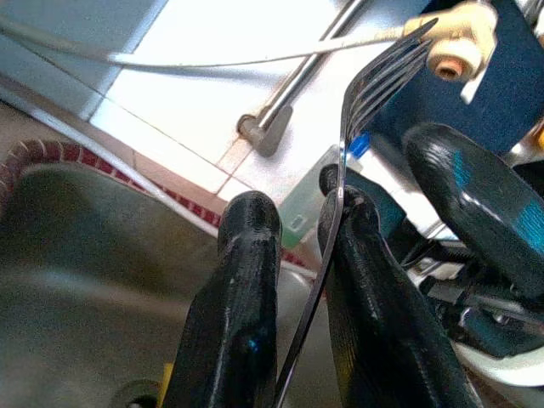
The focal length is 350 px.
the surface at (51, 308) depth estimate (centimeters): 35.5
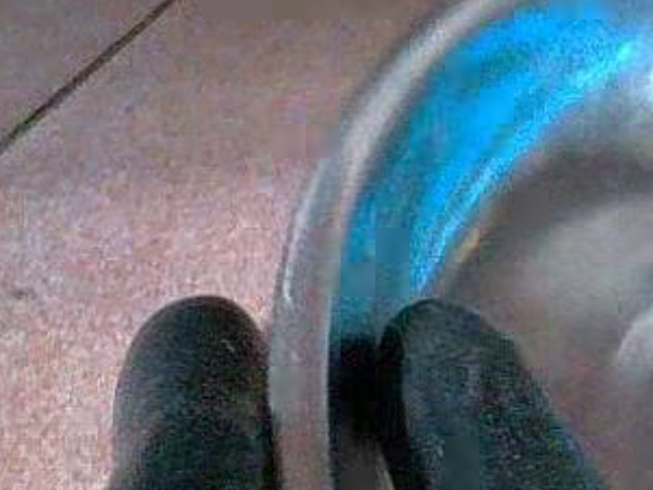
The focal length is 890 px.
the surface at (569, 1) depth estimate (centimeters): 13.4
